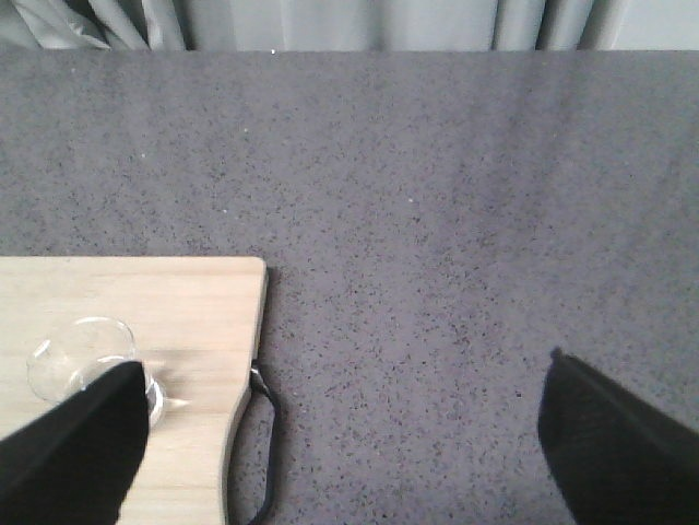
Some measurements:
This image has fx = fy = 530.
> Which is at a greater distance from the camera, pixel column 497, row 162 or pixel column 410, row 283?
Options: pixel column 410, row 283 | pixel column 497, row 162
pixel column 497, row 162
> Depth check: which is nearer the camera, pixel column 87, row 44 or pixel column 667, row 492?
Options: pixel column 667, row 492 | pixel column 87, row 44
pixel column 667, row 492
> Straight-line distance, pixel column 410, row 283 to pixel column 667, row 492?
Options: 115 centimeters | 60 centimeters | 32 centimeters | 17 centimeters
32 centimeters
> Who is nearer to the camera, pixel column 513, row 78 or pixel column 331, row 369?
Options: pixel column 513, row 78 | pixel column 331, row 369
pixel column 331, row 369
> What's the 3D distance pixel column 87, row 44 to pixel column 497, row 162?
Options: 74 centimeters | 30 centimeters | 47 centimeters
47 centimeters
